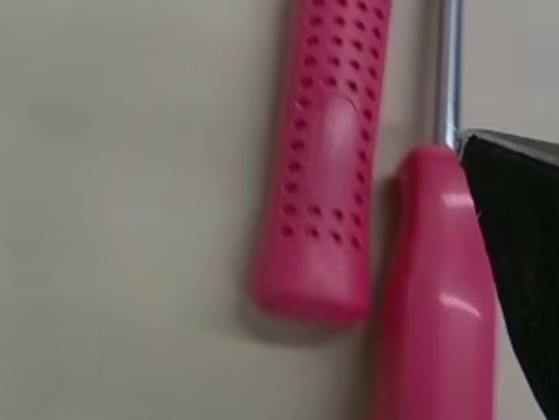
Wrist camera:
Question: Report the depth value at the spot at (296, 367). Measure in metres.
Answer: 0.146 m

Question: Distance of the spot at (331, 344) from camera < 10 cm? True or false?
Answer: False

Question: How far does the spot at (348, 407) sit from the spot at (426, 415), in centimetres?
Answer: 1.7 cm

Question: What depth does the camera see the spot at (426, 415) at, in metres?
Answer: 0.133 m

